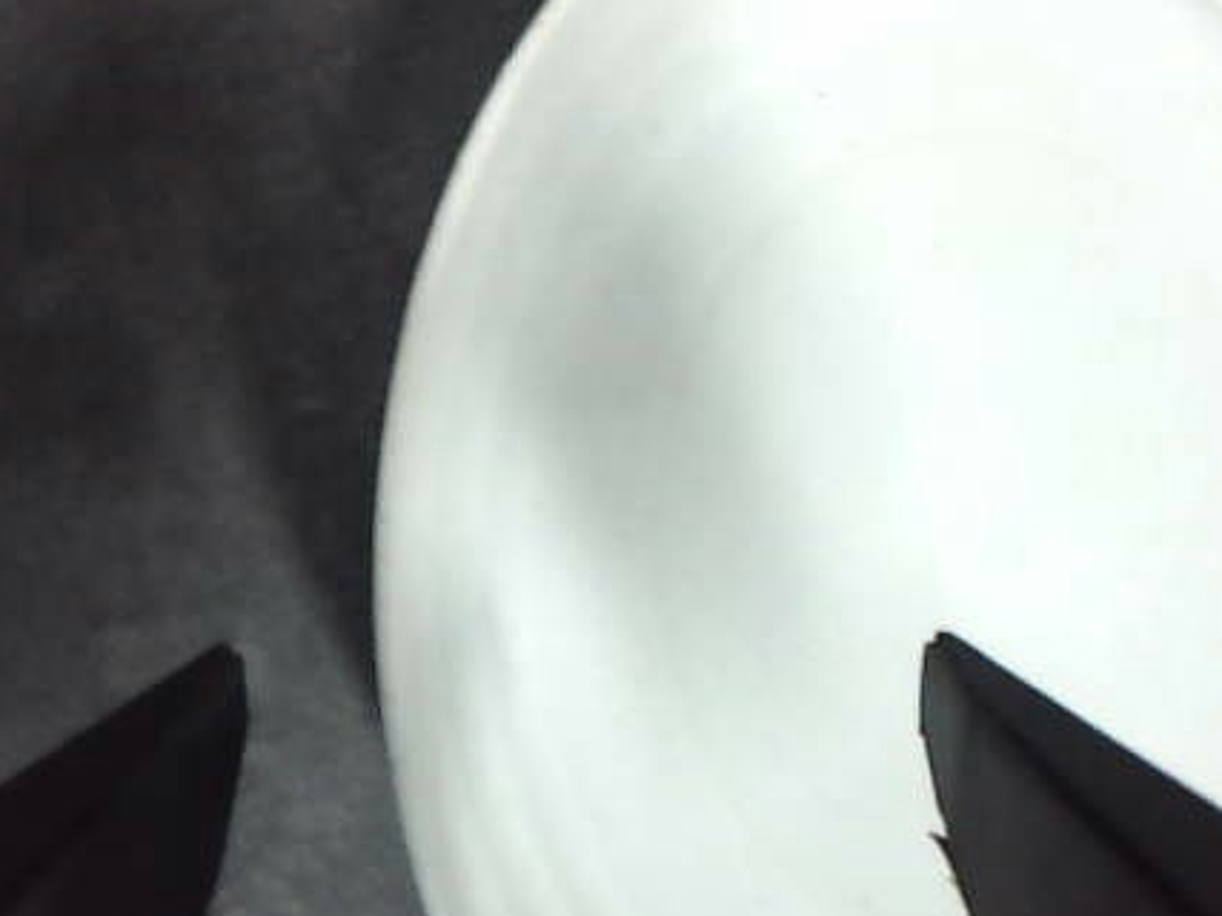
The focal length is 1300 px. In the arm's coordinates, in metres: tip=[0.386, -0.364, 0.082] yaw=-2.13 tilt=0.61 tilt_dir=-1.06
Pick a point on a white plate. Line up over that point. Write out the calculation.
White plate: pixel (940, 396)
Going straight down, the gripper lands at: (499, 658)
Gap right in the image ~ 0.070 m
Gap up in the image ~ 0.035 m
Image right, in the arm's axes = (cos(yaw), sin(yaw)) = (cos(-2.13), sin(-2.13)) = (-0.531, -0.848)
Image up, in the arm's axes = (-sin(yaw), cos(yaw)) = (0.848, -0.531)
Move = gap right * image right + gap up * image up = 0.070 * (-0.531, -0.848) + 0.035 * (0.848, -0.531) = (-0.007, -0.078) m
Goal = tip + move = (0.386, -0.364) + (-0.007, -0.078) = (0.379, -0.442) m
Length of the move = sqrt((-0.007)**2 + (-0.078)**2) = 0.078 m
Lined up to begin with (within 0.02 m)? 0.078 >= 0.02, so no
